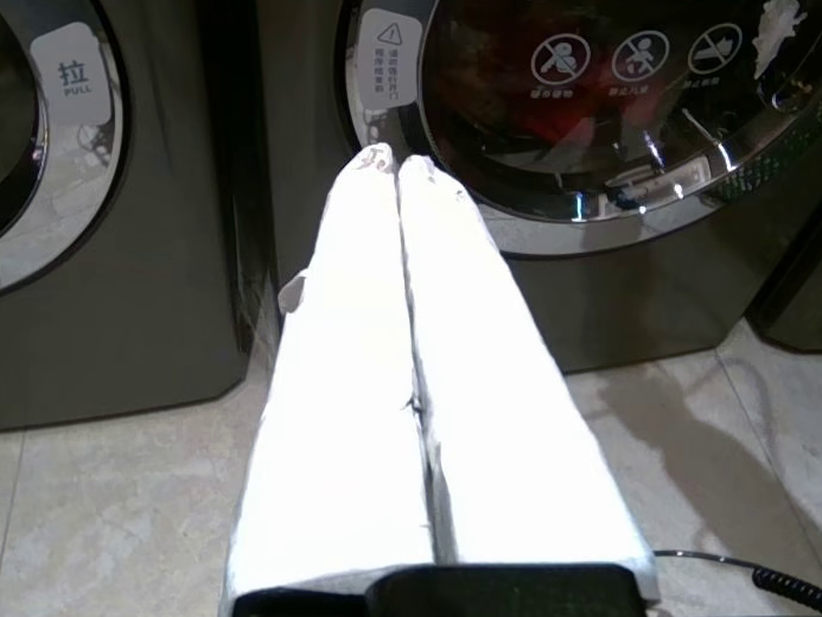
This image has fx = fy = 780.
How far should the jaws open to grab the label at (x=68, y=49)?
Best guess: 57 mm.
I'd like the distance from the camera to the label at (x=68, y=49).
Roughly 642 mm from the viewpoint.
